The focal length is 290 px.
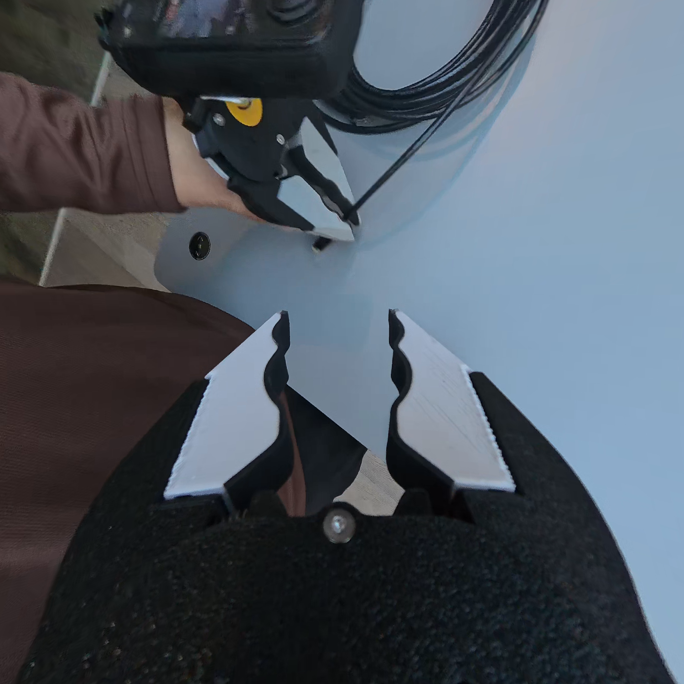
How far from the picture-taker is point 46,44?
165.8 centimetres

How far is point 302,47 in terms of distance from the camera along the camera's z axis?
106 millimetres

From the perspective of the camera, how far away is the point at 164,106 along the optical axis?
191 millimetres

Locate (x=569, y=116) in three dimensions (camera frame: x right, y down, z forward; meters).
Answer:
(0.181, -0.180, 0.229)

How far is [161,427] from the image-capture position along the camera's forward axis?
75 millimetres

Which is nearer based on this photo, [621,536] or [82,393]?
[82,393]

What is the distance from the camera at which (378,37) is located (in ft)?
0.905

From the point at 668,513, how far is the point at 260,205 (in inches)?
14.94

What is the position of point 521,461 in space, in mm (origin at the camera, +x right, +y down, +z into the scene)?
(42, 28, 67)

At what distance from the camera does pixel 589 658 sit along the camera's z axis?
38mm

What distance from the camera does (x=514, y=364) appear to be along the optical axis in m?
0.252

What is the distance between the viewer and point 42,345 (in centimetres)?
19.9

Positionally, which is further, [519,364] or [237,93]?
[519,364]

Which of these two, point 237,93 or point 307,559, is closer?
point 307,559

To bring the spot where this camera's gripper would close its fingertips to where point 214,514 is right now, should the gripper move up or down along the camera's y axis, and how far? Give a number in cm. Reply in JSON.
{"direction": "down", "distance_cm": 4.9}

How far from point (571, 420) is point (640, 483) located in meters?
0.064

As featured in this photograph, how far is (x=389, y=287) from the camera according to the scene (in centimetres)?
28.8

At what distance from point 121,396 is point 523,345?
32.4 cm

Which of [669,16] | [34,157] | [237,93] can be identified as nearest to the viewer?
[237,93]

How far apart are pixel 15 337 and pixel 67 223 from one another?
7.087 feet

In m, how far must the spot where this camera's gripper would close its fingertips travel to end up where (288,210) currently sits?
0.106

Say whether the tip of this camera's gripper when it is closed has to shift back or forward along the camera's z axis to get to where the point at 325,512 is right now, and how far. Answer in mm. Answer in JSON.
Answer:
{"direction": "back", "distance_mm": 98}

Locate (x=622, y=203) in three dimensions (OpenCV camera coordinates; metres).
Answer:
(0.215, -0.107, 0.220)

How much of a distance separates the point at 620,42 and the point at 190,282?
1.518 ft

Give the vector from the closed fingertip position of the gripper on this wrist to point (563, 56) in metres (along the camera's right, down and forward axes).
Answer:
(0.176, -0.212, 0.075)

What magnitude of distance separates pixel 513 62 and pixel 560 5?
66 millimetres

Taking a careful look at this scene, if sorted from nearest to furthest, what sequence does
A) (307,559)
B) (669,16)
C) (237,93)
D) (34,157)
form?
(307,559) < (237,93) < (34,157) < (669,16)
